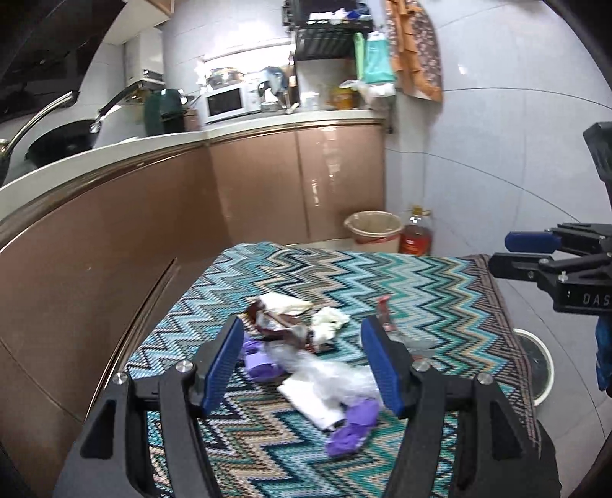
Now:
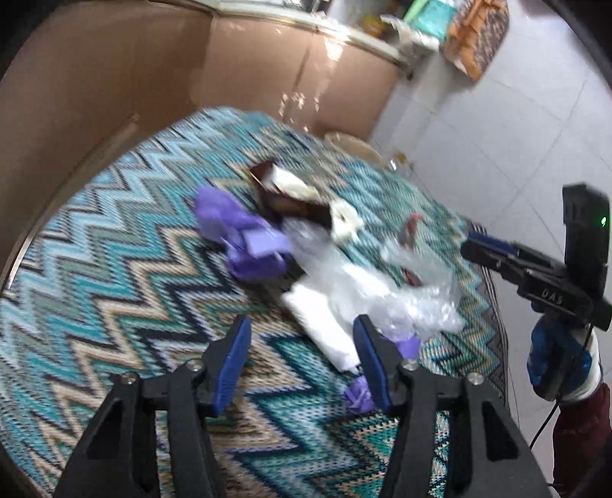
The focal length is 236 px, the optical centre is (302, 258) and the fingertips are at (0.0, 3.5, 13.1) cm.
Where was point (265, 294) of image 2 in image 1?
[272, 388]
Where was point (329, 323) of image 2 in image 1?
[310, 400]
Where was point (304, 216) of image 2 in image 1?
[279, 338]
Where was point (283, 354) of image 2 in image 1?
[285, 422]
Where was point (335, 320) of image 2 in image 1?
[315, 396]
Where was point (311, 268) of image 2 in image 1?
[290, 368]
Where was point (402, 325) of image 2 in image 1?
[354, 394]
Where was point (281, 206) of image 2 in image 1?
[266, 334]
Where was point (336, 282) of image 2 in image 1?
[309, 374]
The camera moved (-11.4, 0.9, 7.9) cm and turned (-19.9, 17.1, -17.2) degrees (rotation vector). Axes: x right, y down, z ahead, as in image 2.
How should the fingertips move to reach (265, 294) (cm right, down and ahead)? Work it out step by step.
In image 1: (272, 388)
Lens distortion: too large to triangulate
Depth ≈ 18.3 cm
Right of the camera ≈ -3.0 cm
Down from the camera ≈ 2.9 cm
From the fingertips = (right, down, depth) − fingertips = (-3.0, 2.9, 18.3) − (0.0, 3.5, 13.1) = (-3.0, -0.6, 5.2) cm
If I closed now, would that point be between the fingertips? no
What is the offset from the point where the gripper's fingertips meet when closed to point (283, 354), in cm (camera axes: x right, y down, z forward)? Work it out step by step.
In image 1: (285, 422)
Lens distortion: too large to triangulate
Depth ≈ 15.8 cm
Right of the camera ≈ -1.4 cm
Down from the camera ≈ 6.9 cm
From the fingertips = (right, down, depth) − fingertips = (-1.4, 6.9, 15.8) − (0.0, 3.5, 13.1) = (-1.4, 3.4, 2.7) cm
If I closed now, would that point be between the fingertips? no
